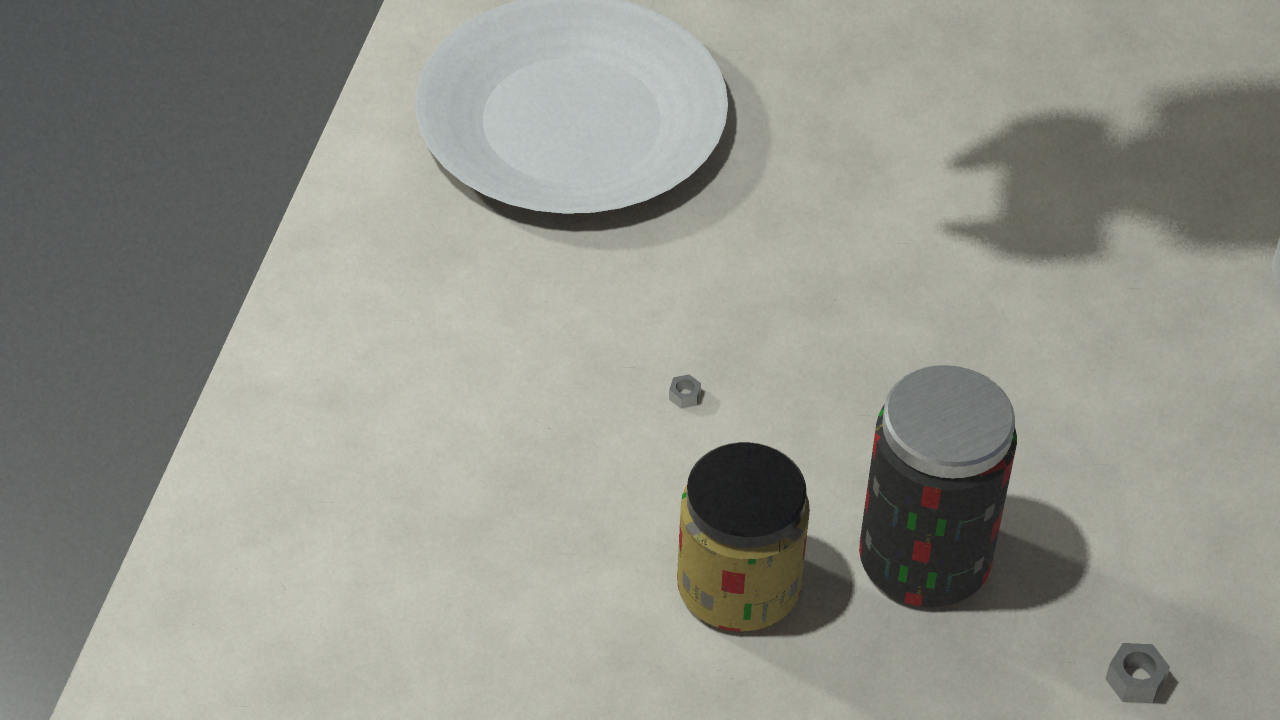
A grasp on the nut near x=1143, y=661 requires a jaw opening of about 0.03 m.
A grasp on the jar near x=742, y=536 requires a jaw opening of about 0.08 m.
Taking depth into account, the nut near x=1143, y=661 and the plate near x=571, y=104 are 0.60 m apart.
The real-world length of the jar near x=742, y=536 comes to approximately 0.12 m.
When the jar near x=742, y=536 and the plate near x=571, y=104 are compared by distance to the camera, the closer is the jar.
